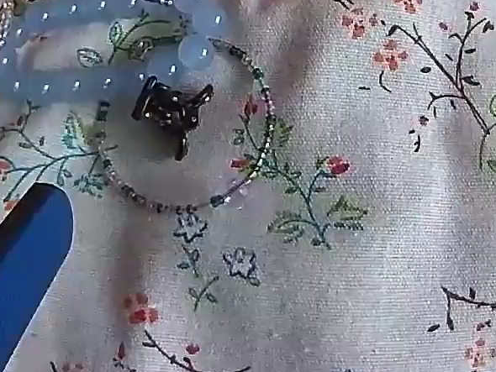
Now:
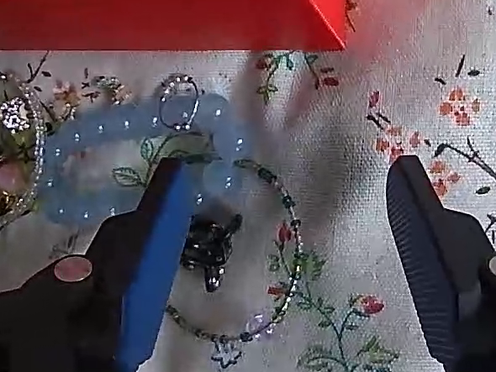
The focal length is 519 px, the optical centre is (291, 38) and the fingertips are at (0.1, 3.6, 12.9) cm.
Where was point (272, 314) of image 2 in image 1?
[239, 180]
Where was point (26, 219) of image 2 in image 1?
out of view
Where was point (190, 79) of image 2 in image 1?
out of view
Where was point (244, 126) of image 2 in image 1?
[220, 9]
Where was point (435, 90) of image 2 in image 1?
out of view
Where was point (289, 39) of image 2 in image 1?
out of view
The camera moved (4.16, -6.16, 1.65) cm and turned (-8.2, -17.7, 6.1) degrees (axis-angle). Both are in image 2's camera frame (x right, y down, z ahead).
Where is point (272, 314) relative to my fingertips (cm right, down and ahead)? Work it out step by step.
In image 1: (239, 180)
Lens distortion: too large to triangulate
Estimated depth ≈ 14.0 cm
Right of the camera ≈ -0.6 cm
Down from the camera ≈ 8.3 cm
Offset = (right, down, depth) - fingertips = (-0.6, 8.3, 14.0) - (0.1, 3.6, 12.9) = (-0.7, 4.7, 1.1) cm
Is that point where the fingertips would close? no
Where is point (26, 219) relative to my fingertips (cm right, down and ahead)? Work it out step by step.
In image 1: out of view, so can't triangulate
Estimated depth ≈ 17.0 cm
Right of the camera ≈ -10.1 cm
Down from the camera ≈ 6.9 cm
Offset = (right, down, depth) - fingertips = (-10.1, 6.9, 17.0) - (0.1, 3.6, 12.9) = (-10.2, 3.3, 4.1) cm
Is that point where the fingertips would close? no
